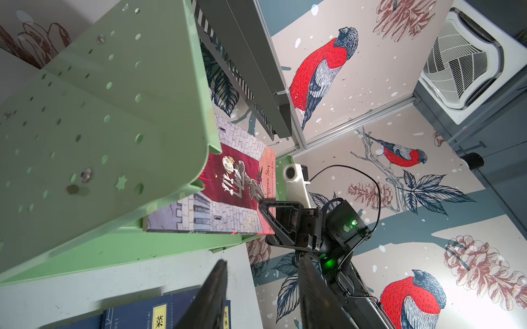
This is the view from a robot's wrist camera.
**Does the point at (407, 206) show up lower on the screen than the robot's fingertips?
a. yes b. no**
b. no

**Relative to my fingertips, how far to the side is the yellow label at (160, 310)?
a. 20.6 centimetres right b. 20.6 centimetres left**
b. 20.6 centimetres left

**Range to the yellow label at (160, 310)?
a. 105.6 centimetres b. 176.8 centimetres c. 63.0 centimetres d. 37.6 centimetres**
d. 37.6 centimetres

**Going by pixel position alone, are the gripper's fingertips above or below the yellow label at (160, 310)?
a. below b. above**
b. above

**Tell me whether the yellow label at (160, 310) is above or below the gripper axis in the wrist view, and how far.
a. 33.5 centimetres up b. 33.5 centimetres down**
b. 33.5 centimetres down

